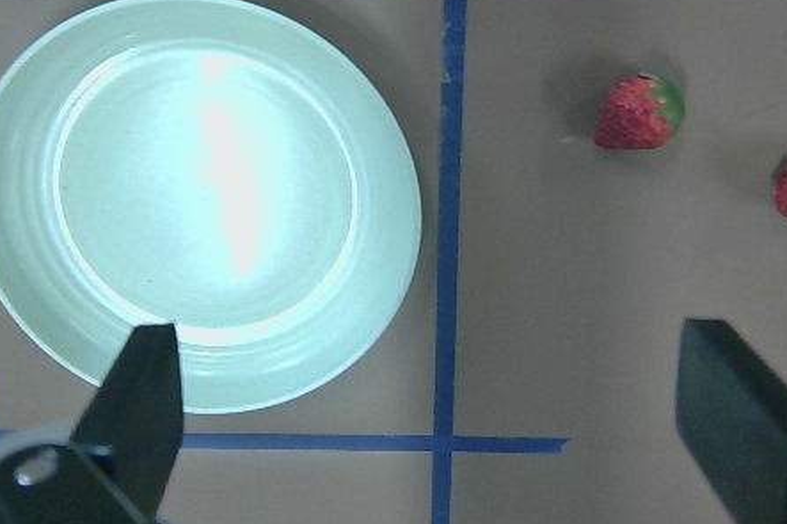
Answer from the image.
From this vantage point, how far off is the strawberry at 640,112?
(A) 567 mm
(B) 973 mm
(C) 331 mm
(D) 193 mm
C
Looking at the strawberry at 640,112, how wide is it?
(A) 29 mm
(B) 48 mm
A
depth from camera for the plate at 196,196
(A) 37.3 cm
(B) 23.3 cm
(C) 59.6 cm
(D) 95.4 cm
A
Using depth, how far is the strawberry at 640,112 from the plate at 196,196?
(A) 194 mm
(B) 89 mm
A
